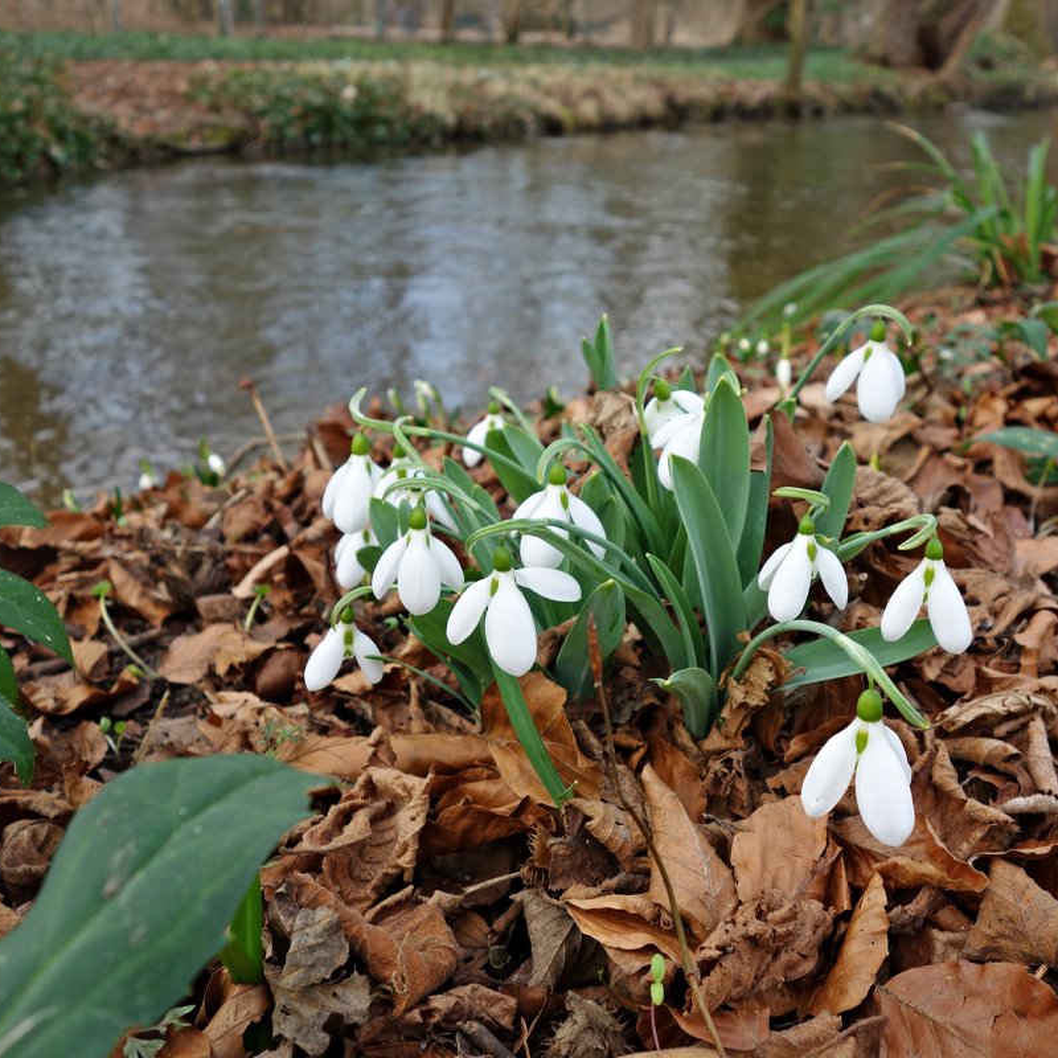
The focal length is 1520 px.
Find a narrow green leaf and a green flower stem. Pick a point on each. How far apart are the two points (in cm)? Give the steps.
Narrow green leaf: at (710, 562), depth ≈ 51.5 cm
Green flower stem: at (848, 651), depth ≈ 43.6 cm
Offset across the image ≈ 4.3 cm
Depth offset = 51.5 - 43.6 = 7.9 cm
Distance = sqrt(offset across the image^2 + depth offset^2) = sqrt(4.3^2 + 7.9^2) = 9.0 cm
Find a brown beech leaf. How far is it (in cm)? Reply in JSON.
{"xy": [687, 861], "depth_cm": 49.6}
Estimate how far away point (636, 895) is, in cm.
49.2
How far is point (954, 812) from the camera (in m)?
0.516
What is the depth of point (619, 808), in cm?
51.5
